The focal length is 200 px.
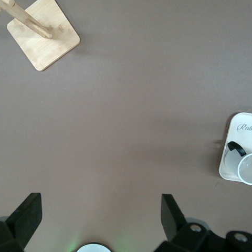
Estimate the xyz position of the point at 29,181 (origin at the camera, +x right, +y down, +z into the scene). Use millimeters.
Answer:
(-327, 187, 664)

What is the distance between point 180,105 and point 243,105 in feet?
0.636

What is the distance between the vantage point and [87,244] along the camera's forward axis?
70.8 centimetres

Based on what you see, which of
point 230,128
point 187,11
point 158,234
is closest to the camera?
point 187,11

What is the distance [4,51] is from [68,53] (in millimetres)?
197

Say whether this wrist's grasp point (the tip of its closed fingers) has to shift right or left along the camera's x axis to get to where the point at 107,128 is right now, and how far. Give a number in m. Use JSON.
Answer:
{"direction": "left", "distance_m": 0.039}

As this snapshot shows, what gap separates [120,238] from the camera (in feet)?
2.323

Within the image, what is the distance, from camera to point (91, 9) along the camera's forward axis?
23.04 inches

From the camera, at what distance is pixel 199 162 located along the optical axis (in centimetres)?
67.1

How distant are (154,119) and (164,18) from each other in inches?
11.63

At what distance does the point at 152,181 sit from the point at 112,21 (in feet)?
1.679

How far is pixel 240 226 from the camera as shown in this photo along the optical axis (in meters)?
0.713

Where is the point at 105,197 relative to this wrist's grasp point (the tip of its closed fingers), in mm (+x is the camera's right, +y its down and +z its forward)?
(-48, 176, 518)

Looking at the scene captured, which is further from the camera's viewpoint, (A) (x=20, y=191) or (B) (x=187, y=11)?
(A) (x=20, y=191)

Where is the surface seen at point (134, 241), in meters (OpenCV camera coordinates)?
(0.029, 0.406, 0.711)

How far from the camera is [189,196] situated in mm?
689

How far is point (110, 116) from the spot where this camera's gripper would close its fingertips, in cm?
48.4

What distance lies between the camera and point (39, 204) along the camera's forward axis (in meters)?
0.143

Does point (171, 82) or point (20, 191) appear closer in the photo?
point (171, 82)

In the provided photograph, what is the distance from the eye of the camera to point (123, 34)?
0.600 metres

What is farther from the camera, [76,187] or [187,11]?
[76,187]

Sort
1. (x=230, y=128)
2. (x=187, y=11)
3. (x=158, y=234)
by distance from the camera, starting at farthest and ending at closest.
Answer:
(x=158, y=234), (x=230, y=128), (x=187, y=11)

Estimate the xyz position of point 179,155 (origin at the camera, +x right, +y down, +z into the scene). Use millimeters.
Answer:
(171, 96, 665)

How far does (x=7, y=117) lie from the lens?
627mm

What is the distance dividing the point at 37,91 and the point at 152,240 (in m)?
0.636

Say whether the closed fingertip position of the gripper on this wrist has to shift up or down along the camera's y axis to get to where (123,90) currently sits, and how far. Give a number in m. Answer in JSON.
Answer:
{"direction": "up", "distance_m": 0.172}

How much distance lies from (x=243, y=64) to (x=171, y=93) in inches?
8.98
